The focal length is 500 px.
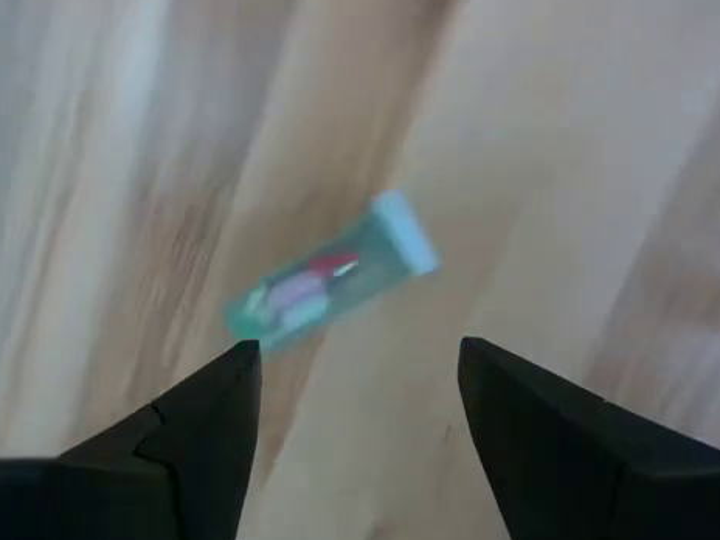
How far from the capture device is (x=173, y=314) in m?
0.16

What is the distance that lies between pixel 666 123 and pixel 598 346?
0.250ft

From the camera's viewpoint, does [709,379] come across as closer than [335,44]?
No

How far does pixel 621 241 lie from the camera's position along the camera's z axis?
0.577 feet

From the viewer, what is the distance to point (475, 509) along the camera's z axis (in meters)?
0.19

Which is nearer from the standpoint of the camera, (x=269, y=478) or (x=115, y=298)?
(x=115, y=298)

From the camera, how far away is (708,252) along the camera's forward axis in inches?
7.09

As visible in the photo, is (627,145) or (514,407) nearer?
(514,407)

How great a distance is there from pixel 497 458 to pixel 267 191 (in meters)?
0.10

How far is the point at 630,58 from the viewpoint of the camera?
0.16 m

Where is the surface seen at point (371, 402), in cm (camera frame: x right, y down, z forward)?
(0.4, 4.7, 17.9)

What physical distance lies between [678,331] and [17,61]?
23.4cm

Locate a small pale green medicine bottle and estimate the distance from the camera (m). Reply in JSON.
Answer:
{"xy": [325, 286], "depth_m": 0.168}

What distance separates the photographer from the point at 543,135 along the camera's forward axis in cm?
16.5

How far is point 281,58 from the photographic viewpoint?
151mm

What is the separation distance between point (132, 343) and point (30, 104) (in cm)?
8.2

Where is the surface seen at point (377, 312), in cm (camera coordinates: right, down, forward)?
(0.6, 1.4, 17.2)

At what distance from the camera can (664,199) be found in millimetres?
174
